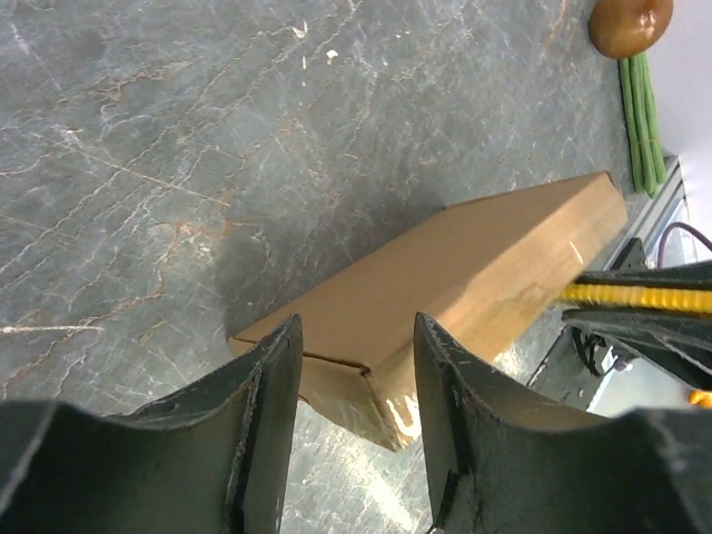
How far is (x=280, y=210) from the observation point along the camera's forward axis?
0.263 meters

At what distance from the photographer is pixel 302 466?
27.9cm

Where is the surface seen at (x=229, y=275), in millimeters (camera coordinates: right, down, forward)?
(-75, 4, 245)

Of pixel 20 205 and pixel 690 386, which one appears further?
pixel 690 386

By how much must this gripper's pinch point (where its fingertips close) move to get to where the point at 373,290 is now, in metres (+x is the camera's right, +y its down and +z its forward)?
(0.008, -0.008, 0.070)

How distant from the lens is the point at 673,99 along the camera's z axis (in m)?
0.633

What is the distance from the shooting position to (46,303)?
19.3cm

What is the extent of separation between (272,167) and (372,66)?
10.9cm

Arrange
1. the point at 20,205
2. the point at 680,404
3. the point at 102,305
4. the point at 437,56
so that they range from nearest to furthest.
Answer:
the point at 20,205 < the point at 102,305 < the point at 437,56 < the point at 680,404

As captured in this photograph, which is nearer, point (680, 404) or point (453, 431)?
point (453, 431)

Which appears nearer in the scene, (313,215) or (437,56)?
(313,215)

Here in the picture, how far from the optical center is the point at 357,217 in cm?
29.8

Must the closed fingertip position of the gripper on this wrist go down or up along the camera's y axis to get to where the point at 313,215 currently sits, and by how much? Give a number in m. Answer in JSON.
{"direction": "up", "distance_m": 0.053}

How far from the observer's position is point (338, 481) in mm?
298

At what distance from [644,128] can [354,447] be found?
527mm

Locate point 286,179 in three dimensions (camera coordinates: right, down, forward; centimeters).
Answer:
(-4.6, -5.3, 26.4)

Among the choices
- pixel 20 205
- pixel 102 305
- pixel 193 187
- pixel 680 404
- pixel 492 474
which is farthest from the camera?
pixel 680 404

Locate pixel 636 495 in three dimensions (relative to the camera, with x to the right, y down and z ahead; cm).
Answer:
(2.3, 1.9, 3.6)

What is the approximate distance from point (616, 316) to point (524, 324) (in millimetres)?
53

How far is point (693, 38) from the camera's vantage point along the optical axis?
57.7 cm

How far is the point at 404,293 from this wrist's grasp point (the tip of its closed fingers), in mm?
51

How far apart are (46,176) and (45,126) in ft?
0.072

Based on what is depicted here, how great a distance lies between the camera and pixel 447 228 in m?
0.281

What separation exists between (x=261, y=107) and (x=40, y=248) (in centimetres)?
13.4

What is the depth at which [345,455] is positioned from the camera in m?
0.300

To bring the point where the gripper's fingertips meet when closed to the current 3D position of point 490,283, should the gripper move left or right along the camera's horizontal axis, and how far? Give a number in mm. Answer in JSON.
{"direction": "right", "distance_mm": 55}

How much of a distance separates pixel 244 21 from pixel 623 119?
1.677 ft
